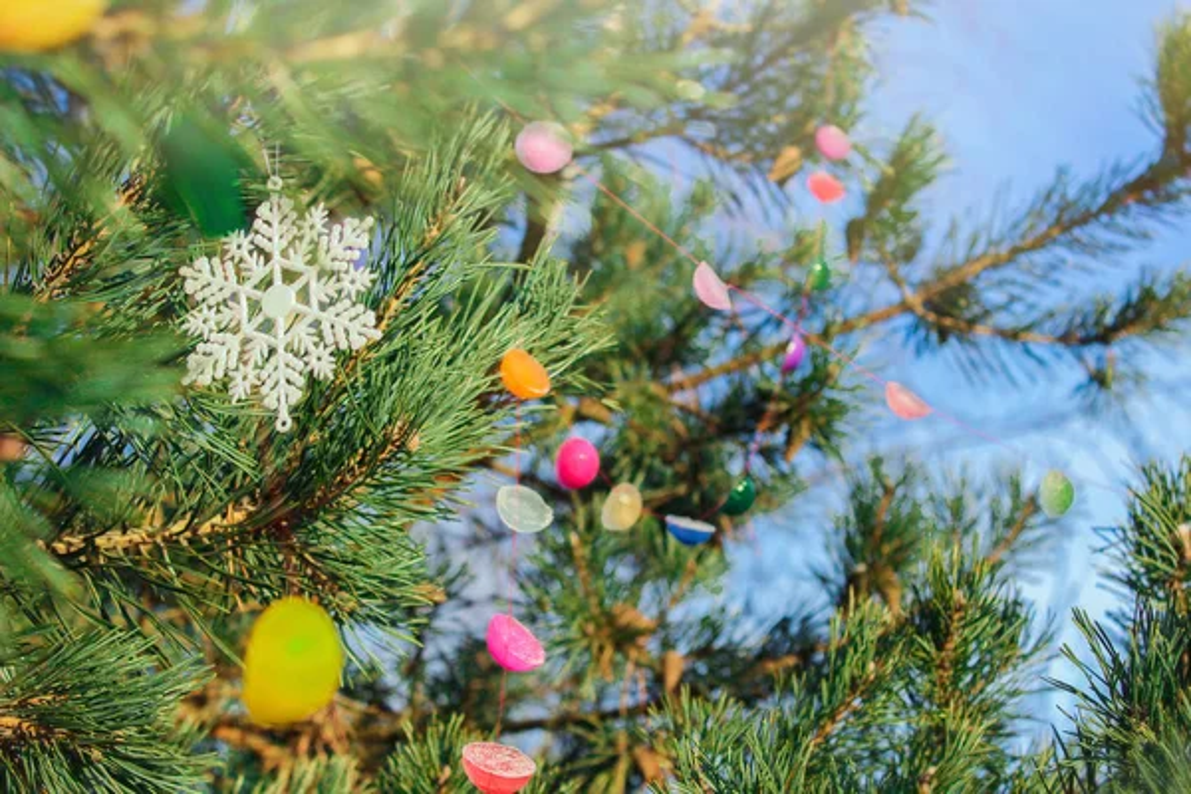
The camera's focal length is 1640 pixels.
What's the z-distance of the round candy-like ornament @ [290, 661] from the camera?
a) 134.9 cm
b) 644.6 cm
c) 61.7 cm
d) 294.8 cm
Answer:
c) 61.7 cm
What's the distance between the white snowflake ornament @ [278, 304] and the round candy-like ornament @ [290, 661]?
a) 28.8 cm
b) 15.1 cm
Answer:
b) 15.1 cm
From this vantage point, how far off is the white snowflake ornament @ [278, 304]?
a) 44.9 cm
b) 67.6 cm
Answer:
b) 67.6 cm
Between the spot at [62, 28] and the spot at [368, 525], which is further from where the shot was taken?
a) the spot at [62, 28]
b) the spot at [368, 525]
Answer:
b) the spot at [368, 525]
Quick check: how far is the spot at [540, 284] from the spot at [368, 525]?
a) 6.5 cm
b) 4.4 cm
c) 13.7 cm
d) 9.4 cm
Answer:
c) 13.7 cm
